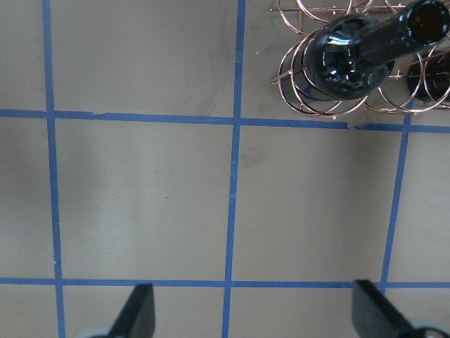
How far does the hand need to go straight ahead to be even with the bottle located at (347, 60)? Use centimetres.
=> About 10.9 cm
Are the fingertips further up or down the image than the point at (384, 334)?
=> Up
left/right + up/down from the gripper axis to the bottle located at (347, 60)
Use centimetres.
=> 8.4 cm right, then 13.5 cm up
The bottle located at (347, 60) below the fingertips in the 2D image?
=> No
